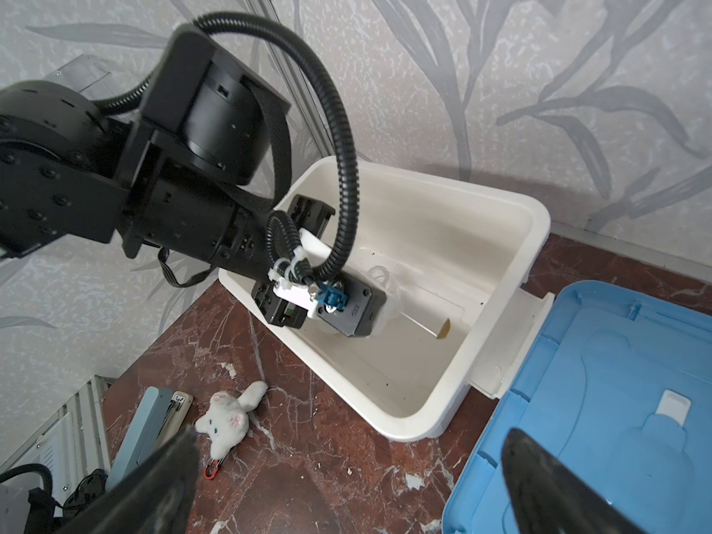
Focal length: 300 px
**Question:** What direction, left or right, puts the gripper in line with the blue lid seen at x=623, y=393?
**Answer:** Relative to the gripper, the blue lid seen at x=623, y=393 is on the right.

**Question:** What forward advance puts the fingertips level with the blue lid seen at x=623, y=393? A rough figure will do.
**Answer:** Looking down the gripper's axis, the fingertips are behind the blue lid seen at x=623, y=393 by 16 cm.

